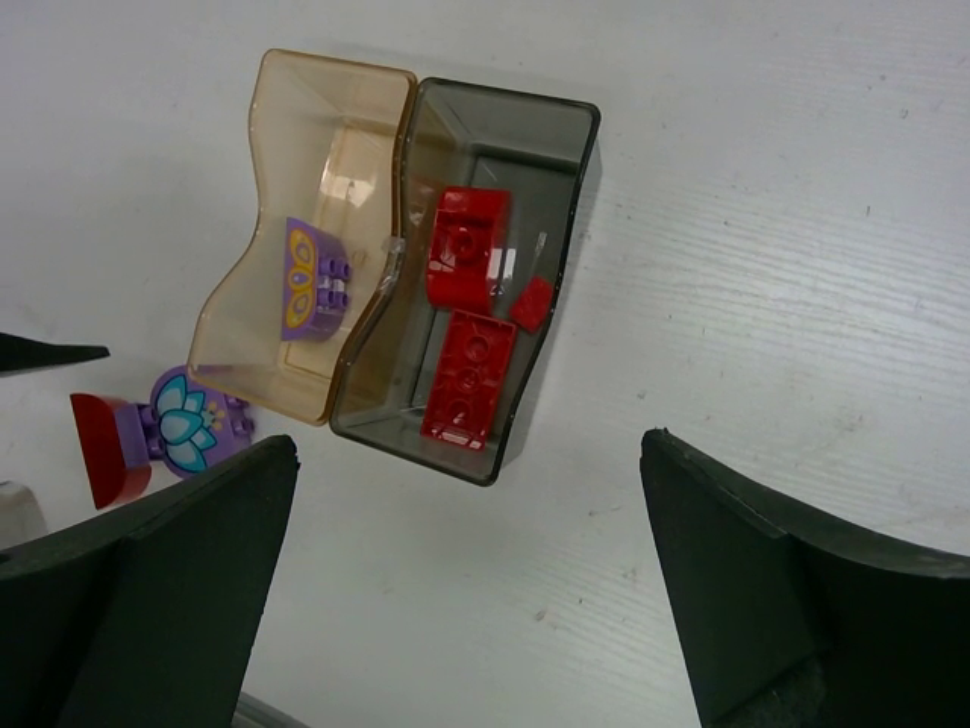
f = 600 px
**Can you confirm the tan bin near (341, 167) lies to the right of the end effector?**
no

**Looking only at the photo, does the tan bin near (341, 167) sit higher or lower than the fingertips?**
higher

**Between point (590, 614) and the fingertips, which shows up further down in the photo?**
point (590, 614)

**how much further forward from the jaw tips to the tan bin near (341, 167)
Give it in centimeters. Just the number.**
21.9

